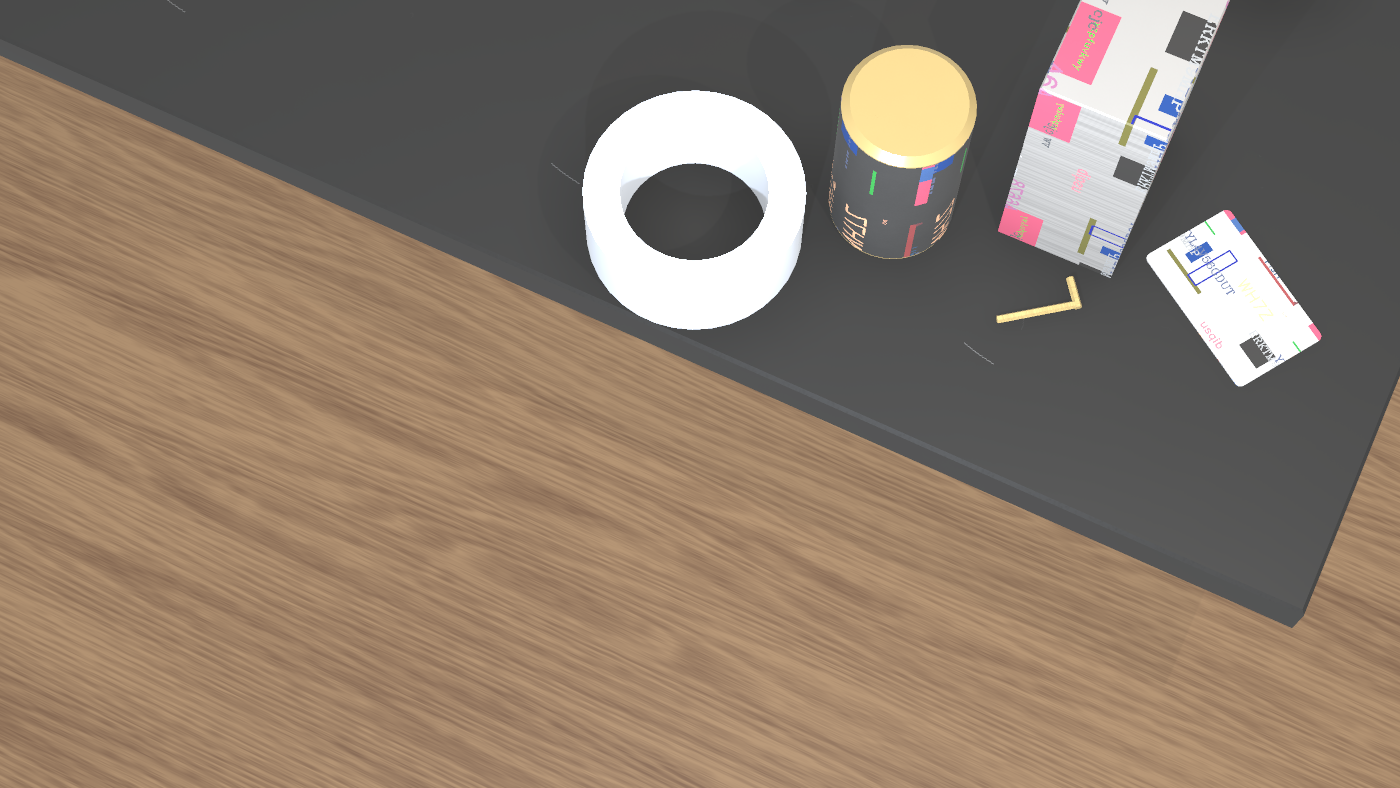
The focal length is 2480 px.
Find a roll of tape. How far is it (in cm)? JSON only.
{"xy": [689, 141], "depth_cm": 129.6}
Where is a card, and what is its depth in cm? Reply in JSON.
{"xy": [1233, 298], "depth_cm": 129.6}
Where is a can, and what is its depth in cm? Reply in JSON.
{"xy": [900, 150], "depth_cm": 119.1}
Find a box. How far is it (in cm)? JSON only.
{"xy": [1106, 124], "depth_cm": 115.4}
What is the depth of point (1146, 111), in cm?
114.7
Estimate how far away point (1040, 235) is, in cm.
129.1
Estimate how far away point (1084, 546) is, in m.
2.002
